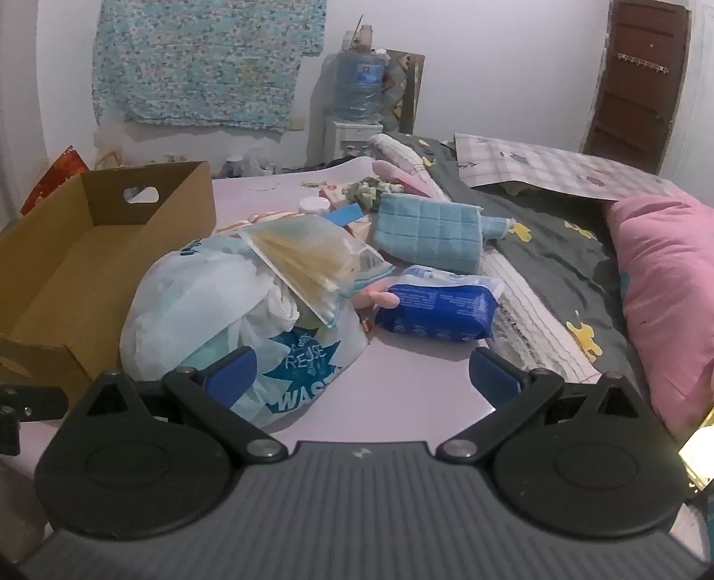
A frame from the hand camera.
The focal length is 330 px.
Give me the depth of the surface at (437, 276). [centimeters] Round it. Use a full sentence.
The distance from the camera to the surface at (437, 276) is 39 cm.
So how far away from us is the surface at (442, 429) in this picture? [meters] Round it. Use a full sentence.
The z-distance from the camera to the surface at (442, 429) is 0.29 m.
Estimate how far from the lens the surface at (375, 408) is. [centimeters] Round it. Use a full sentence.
The surface at (375, 408) sits 30 cm from the camera.
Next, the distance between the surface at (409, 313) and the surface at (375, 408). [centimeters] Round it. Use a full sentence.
distance from the surface at (409, 313) to the surface at (375, 408) is roughly 12 cm
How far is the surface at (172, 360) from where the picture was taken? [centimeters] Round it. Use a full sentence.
The surface at (172, 360) lies at roughly 21 cm from the camera.
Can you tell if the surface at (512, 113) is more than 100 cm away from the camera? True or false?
true
